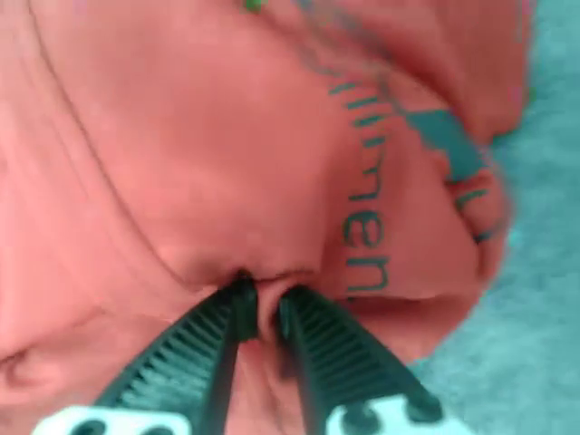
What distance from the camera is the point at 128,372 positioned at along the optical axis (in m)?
0.089

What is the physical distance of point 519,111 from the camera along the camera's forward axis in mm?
149

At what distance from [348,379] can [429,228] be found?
0.068 meters

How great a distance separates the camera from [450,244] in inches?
5.47

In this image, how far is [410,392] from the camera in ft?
0.265

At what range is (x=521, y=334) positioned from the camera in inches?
7.29

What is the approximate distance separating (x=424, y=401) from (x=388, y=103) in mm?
89

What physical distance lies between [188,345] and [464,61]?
123mm

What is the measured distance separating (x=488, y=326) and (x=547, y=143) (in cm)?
8.2

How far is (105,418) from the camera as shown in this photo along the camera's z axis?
0.073 m

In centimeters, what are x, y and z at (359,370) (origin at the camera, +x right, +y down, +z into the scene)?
(1.7, 3.3, 8.9)

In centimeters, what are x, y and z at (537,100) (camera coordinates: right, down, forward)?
(9.4, -4.2, 15.3)

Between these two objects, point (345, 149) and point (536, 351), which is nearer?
point (345, 149)

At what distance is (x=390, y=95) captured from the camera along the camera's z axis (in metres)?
0.133

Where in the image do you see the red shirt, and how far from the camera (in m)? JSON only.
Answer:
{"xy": [227, 163], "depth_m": 0.132}

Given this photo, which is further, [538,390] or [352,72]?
[538,390]

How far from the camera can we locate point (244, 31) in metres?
0.129
